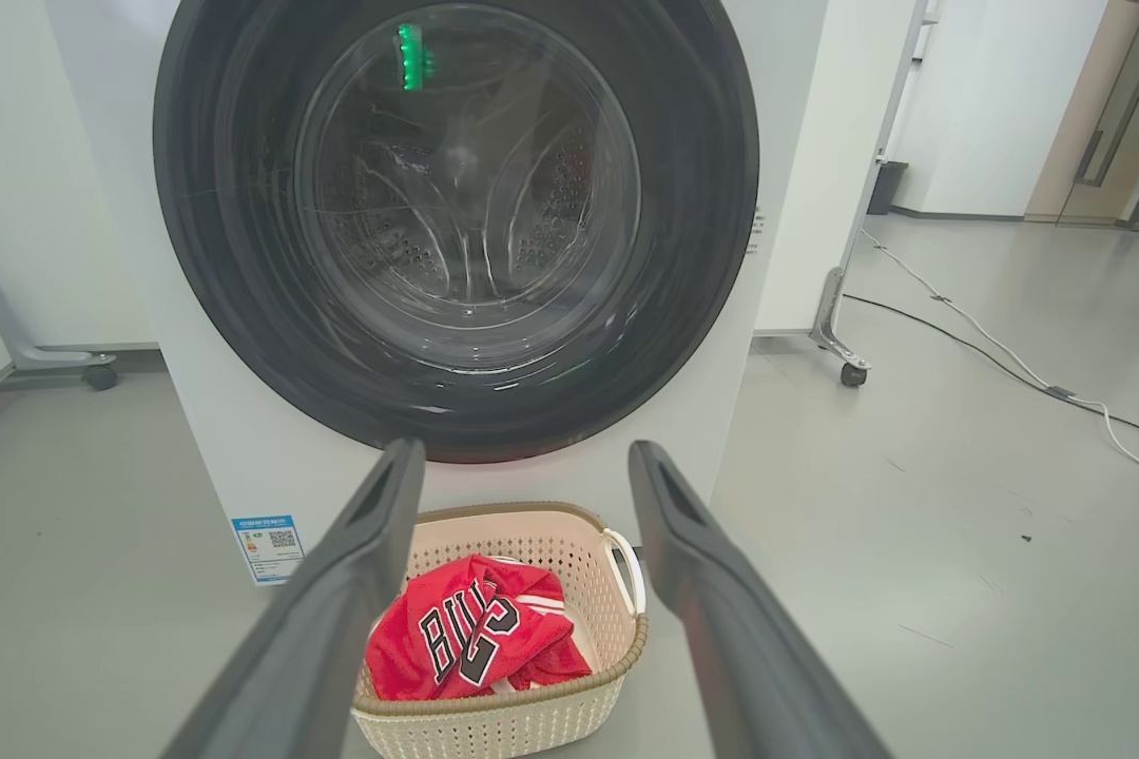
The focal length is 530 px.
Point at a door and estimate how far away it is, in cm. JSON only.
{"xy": [456, 222], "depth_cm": 47.2}
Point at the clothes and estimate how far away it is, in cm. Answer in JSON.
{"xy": [466, 633], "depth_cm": 46.2}
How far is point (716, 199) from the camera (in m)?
0.41
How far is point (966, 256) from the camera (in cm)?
211.0
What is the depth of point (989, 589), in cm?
63.3
